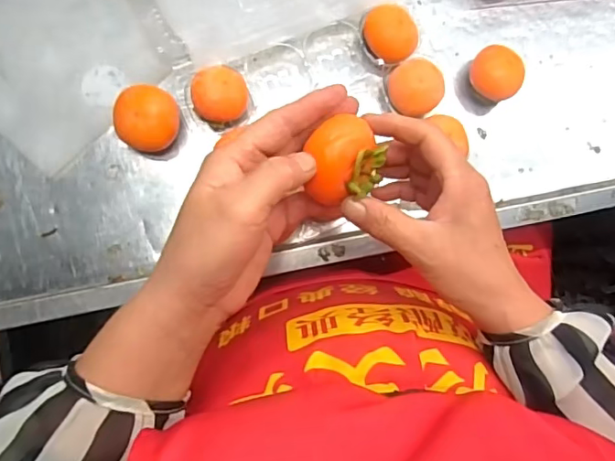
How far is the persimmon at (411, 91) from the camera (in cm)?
47.1
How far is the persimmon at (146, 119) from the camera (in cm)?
44.4
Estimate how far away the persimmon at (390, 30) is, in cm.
47.6
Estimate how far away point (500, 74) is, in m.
0.46
